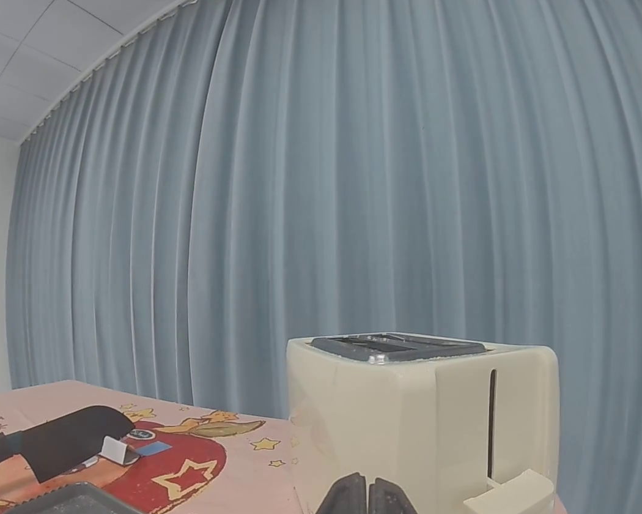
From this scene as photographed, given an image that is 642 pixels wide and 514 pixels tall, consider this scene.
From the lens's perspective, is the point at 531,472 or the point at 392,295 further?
the point at 392,295

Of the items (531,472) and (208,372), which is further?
(208,372)

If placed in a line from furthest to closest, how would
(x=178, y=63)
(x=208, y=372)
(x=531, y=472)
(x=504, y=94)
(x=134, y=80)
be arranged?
(x=134, y=80)
(x=178, y=63)
(x=208, y=372)
(x=504, y=94)
(x=531, y=472)

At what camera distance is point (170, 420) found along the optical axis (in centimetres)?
49.7

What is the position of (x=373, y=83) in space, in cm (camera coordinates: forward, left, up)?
(110.6, -17.4, 63.9)

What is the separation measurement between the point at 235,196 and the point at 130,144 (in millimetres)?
970

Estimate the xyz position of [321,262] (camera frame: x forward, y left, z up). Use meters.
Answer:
(1.065, -0.003, -0.017)

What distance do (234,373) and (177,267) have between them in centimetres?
50.8

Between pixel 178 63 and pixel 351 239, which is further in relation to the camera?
pixel 178 63

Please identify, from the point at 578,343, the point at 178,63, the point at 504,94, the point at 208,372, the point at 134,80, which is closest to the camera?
the point at 578,343

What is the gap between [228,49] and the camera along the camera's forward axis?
1441mm

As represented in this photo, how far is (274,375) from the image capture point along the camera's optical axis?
3.660ft

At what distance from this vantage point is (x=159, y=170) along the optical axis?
146.3cm

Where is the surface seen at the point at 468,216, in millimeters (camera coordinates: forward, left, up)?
(883, -430, 130)

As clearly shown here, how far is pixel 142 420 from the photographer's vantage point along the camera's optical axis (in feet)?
1.622

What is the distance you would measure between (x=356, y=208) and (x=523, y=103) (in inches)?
25.55

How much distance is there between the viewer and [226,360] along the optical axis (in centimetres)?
119.6

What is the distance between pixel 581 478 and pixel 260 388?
3.807 feet

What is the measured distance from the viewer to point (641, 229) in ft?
2.166

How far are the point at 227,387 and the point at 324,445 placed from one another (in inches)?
45.45

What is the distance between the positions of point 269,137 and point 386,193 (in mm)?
553

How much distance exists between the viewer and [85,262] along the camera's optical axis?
5.783 feet

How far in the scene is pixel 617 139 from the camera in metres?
0.722
